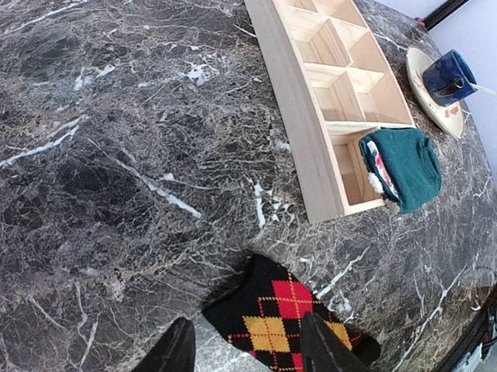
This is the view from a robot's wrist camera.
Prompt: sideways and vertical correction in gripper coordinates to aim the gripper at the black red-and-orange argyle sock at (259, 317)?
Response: Move 1.2 centimetres to the right and 9.6 centimetres down.

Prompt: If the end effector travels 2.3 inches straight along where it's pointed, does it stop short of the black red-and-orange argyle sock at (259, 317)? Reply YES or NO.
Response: YES

